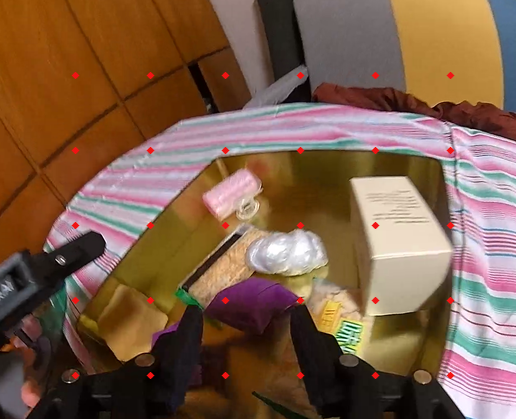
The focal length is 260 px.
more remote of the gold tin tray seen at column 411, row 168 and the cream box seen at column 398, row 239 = gold tin tray
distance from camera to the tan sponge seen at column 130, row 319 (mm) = 190
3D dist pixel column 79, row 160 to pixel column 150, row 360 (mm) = 874
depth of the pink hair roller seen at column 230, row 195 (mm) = 304
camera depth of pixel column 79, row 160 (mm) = 702
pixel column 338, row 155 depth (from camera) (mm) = 260
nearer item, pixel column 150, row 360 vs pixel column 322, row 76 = pixel column 150, row 360
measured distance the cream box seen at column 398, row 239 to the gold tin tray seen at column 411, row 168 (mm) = 127
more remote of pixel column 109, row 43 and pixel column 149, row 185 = pixel column 109, row 43
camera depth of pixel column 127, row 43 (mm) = 761
